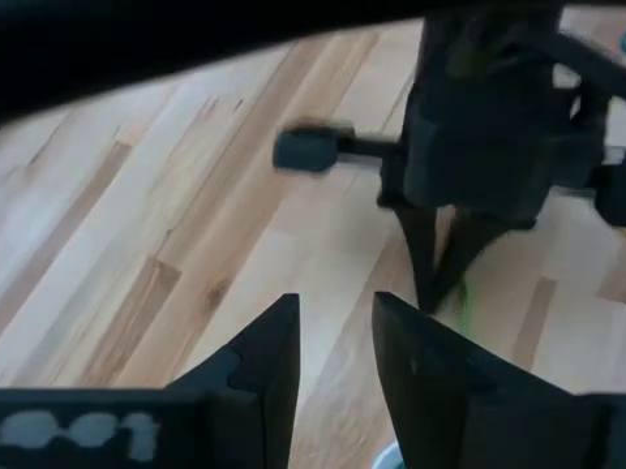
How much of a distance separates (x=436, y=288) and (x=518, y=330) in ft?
0.162

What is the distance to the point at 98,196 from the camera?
38.4 cm

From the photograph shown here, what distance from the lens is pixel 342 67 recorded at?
0.363 m

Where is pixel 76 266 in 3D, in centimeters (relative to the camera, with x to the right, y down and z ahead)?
(-20.2, 2.7, 35.3)

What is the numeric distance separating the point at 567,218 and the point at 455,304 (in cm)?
8.3

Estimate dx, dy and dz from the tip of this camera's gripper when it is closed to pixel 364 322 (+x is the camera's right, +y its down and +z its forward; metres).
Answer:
(0.024, 0.033, 0.148)

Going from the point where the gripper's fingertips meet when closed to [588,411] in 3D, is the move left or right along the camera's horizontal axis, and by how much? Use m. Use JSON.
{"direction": "right", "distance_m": 0.018}

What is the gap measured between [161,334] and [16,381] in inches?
5.18

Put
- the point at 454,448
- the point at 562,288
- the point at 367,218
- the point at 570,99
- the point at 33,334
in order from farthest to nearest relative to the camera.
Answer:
the point at 33,334 > the point at 367,218 > the point at 562,288 > the point at 570,99 > the point at 454,448

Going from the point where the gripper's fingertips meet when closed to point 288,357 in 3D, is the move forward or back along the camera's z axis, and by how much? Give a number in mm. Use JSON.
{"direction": "back", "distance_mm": 33}

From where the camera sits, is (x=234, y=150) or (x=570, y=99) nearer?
(x=570, y=99)

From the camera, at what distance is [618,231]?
0.238m

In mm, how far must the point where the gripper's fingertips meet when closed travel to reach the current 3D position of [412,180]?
75

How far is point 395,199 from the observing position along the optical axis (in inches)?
8.39

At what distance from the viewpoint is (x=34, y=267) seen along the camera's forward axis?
0.369 metres

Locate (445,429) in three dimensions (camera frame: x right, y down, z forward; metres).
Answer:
(0.021, 0.031, 0.067)

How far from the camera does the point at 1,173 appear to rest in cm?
45.0

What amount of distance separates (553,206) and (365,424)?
0.168 metres

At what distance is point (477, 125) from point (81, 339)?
313 mm

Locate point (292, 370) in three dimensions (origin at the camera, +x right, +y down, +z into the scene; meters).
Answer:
(-0.004, 0.027, 0.084)

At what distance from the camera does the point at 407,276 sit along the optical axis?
26.3 cm

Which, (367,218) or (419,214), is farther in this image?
(367,218)

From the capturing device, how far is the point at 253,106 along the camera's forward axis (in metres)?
0.373

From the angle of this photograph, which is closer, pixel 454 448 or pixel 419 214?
pixel 454 448

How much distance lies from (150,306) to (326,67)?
9.70 inches

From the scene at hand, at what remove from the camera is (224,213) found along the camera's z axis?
32.9 centimetres

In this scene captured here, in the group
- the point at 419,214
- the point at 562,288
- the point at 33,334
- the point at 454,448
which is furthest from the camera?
the point at 33,334
